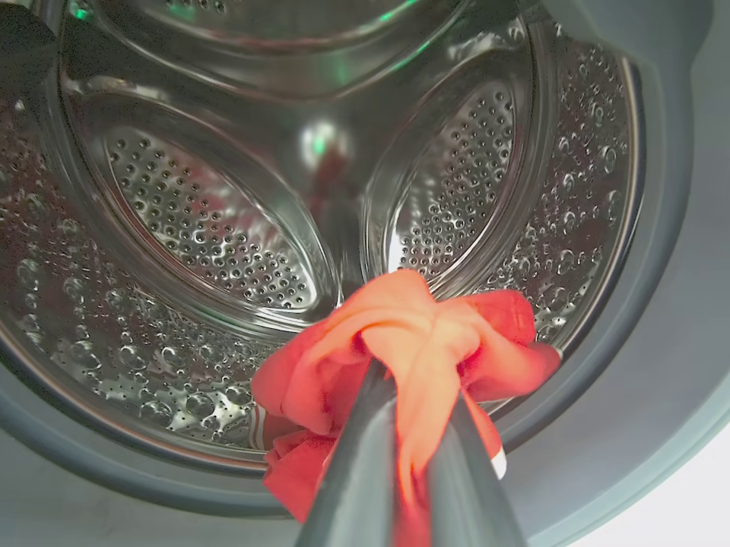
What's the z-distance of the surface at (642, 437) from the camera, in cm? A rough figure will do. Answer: Roughly 12 centimetres.
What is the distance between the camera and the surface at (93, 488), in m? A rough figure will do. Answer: 0.19 metres from the camera.
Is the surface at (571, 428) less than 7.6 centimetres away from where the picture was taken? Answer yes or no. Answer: no
